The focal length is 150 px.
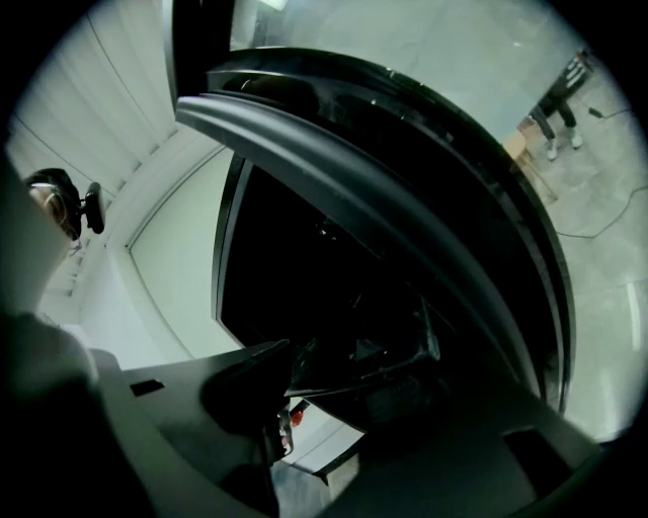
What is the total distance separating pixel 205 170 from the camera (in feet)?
3.624

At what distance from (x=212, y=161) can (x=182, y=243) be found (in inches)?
33.83

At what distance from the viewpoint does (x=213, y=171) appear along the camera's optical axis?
1106 mm

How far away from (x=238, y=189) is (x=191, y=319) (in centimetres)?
119.6

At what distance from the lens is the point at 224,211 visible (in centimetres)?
13.7

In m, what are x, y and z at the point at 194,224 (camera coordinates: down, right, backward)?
(-0.284, -1.023, -0.977)

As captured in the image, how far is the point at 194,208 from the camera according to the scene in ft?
3.302

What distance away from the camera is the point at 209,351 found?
2.585 feet

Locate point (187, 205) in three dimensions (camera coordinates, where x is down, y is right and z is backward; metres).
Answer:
(-0.464, -1.169, -1.007)

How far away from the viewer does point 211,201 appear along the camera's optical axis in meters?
1.033

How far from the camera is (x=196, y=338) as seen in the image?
796 millimetres

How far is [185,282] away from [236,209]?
47.25 inches

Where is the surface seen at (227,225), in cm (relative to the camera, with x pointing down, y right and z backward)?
(-3.7, -10.2, -14.2)

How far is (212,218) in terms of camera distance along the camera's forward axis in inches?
39.45

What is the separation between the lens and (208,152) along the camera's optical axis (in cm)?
110.4
